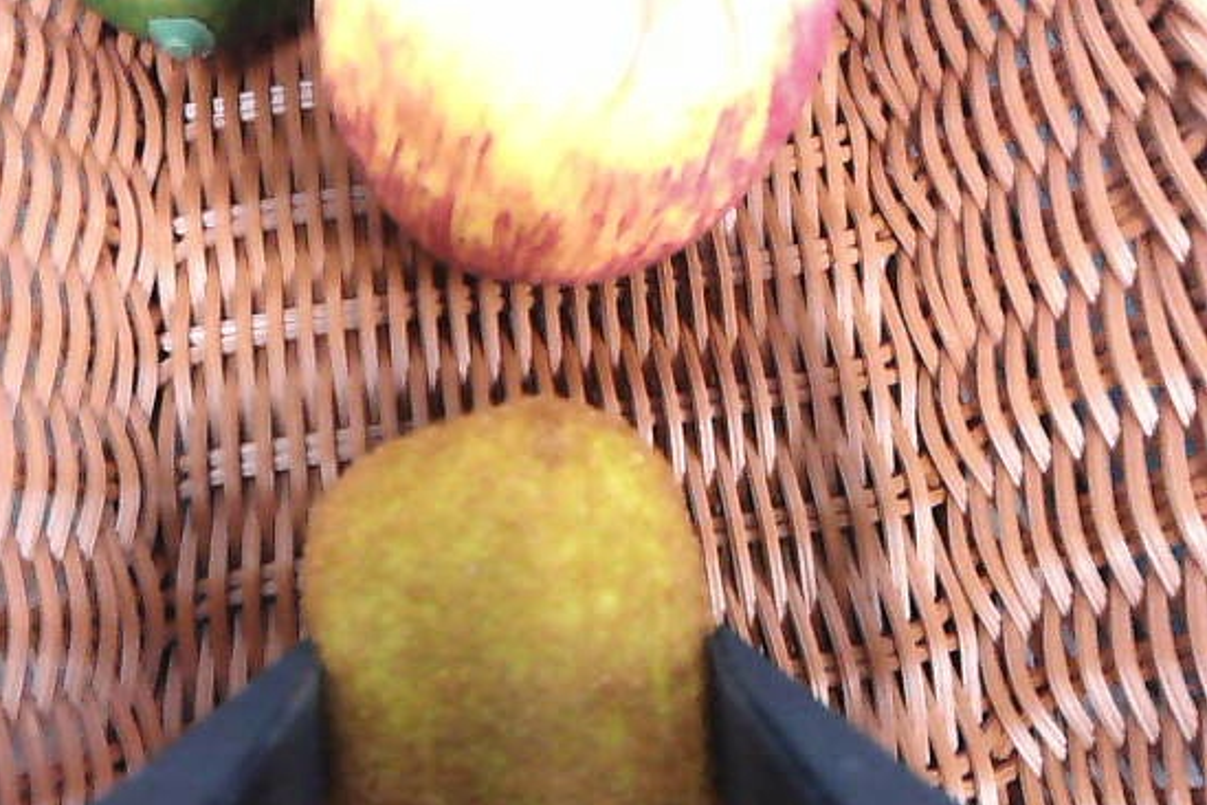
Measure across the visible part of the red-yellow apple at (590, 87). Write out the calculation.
Real span ≈ 6.4 cm
Edges: (324, 87), (810, 87)
Apparent span = 810 − 324 = 486 px
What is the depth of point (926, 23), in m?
0.173
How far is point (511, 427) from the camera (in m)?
0.126
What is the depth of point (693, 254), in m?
0.179
